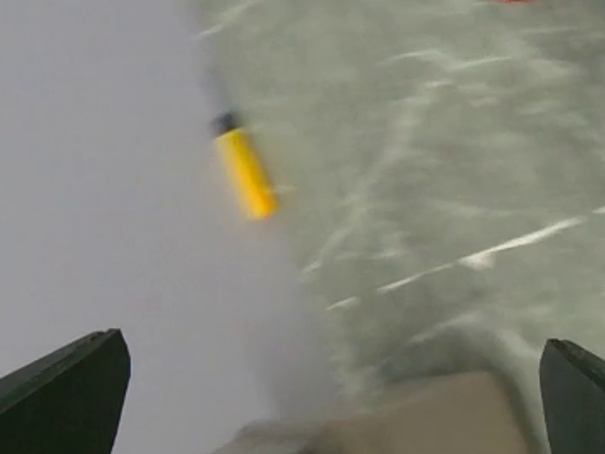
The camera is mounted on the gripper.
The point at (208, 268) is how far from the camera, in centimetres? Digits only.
64.9
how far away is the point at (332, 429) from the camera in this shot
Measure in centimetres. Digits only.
36.9
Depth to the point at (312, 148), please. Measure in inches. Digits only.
21.6
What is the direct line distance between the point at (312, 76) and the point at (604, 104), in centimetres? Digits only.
26.0
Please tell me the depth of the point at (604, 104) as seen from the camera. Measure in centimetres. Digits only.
28.4
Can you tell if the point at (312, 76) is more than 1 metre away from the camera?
Nope
